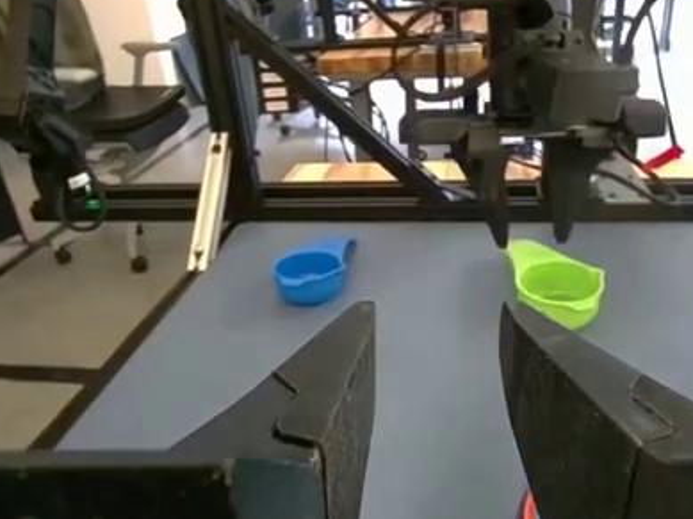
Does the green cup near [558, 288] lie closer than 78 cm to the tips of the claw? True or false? True
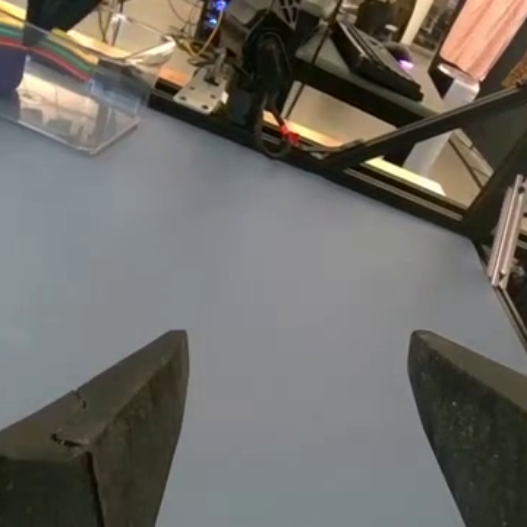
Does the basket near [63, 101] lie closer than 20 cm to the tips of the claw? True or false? False
